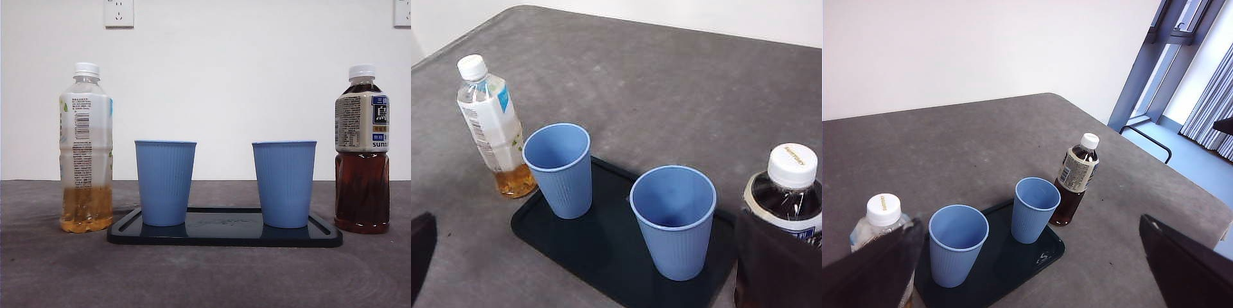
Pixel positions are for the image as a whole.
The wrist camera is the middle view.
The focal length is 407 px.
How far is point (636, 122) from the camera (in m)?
0.666
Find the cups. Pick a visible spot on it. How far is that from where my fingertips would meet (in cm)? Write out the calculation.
Where the fingertips would meet: pixel (588, 224), depth ~ 12.3 cm
Cups: pixel (559, 169), depth ~ 46.2 cm
Forward = object depth - fingertip depth = 46.2 - 12.3 = 33.9 cm
Right of the fingertips ~ -3.0 cm
Down from the fingertips ~ 1.9 cm
Distance = sqrt(forward**2 + right**2 + down**2) = sqrt(33.9**2 + (-3.0)**2 + 1.9**2) = 34.1 cm
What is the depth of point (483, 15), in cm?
125.7
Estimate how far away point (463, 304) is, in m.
0.475
